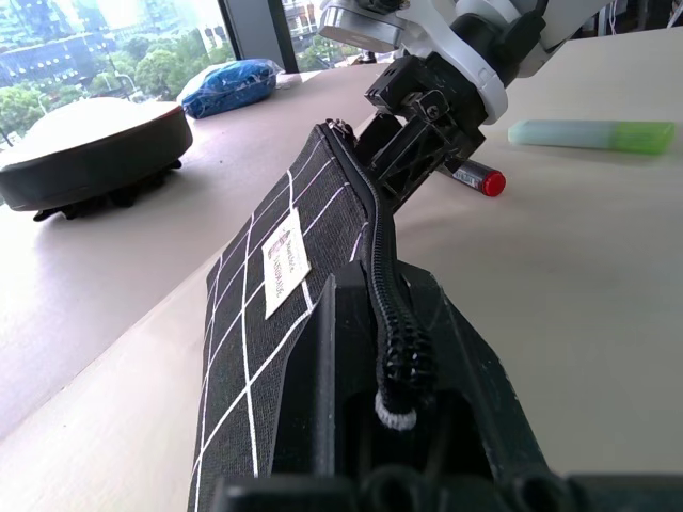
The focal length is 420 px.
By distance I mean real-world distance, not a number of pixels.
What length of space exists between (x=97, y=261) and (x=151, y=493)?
0.738 feet

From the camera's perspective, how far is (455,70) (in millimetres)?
192

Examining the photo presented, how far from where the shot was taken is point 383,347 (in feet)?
0.213

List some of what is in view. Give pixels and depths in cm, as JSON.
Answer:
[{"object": "highlighter", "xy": [592, 134], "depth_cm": 31.1}, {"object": "red marker", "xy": [475, 177], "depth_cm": 29.1}]

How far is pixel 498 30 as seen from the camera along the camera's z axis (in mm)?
202

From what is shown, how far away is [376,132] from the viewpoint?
20.8 centimetres

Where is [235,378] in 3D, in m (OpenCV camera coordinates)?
(-0.036, 0.041, 0.142)

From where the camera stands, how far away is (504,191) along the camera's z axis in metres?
0.294

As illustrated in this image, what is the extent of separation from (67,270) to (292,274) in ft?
0.890

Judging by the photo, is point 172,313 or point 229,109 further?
point 229,109

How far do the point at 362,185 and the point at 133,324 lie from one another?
0.192 meters

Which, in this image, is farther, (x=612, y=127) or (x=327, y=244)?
(x=612, y=127)

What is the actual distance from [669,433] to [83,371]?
27.6 cm

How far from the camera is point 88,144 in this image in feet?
1.170

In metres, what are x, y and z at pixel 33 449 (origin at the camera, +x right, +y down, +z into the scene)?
(-0.146, 0.091, 0.196)

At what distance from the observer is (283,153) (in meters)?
0.452

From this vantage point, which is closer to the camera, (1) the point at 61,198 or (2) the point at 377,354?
(2) the point at 377,354

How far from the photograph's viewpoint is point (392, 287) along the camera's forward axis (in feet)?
0.248
